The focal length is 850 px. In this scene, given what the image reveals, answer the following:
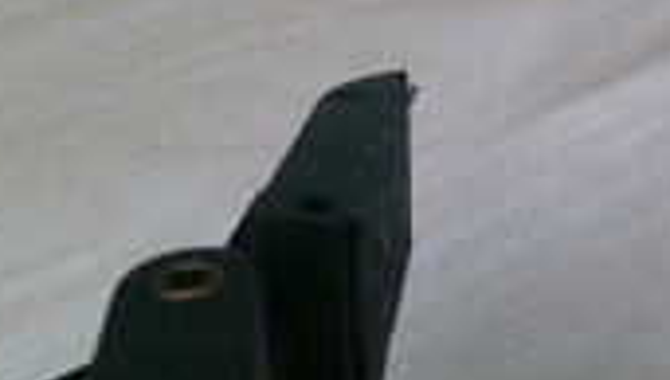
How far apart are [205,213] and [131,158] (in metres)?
0.020

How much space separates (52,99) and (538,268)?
102 mm

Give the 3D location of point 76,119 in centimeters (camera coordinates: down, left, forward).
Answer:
(-1.4, 4.9, 18.0)

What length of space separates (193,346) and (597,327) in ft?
0.296

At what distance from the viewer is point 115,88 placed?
182 millimetres

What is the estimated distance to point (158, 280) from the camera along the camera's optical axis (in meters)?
0.078

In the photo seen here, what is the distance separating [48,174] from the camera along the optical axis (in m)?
0.175

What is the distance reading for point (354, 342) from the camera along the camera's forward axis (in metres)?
0.082

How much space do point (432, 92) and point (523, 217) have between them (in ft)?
0.108

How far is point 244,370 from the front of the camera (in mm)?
66

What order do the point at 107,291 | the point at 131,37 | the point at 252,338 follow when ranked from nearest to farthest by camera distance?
the point at 252,338 < the point at 107,291 < the point at 131,37

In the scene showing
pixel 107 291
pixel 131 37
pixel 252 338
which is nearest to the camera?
pixel 252 338

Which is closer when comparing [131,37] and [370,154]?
[370,154]

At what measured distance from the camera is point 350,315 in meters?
0.080

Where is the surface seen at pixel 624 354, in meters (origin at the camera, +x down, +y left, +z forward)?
(0.028, -0.048, 0.137)

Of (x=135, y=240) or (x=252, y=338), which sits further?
(x=135, y=240)

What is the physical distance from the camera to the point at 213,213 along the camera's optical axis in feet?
0.539

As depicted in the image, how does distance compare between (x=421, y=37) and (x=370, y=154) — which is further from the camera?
(x=421, y=37)

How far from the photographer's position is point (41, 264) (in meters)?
0.165

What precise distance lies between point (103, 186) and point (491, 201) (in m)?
0.072

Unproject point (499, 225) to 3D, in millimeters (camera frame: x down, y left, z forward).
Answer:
(6, -30, 152)

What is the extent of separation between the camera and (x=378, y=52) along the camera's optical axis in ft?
0.576

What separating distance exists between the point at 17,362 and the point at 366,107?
88 millimetres
